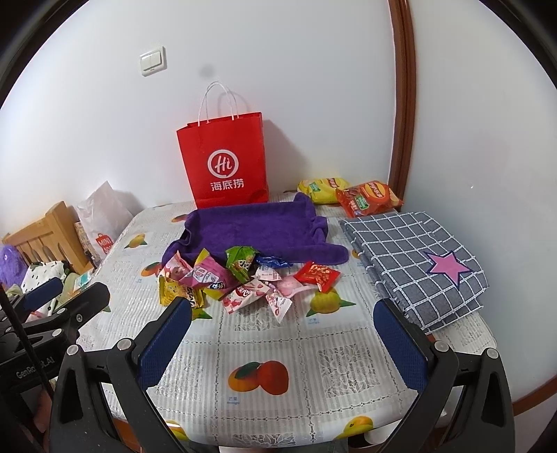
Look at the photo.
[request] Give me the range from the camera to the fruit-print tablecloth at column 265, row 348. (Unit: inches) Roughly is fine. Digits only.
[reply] 11
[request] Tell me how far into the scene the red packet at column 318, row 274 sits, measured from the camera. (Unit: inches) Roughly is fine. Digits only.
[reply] 15
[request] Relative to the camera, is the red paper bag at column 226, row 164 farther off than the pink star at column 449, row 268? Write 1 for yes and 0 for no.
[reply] 1
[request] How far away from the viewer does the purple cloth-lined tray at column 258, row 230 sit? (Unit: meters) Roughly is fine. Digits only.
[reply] 0.53
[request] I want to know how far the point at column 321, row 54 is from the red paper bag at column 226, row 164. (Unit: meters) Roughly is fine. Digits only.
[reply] 0.45
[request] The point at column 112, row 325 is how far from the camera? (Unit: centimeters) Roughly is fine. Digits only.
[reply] 30
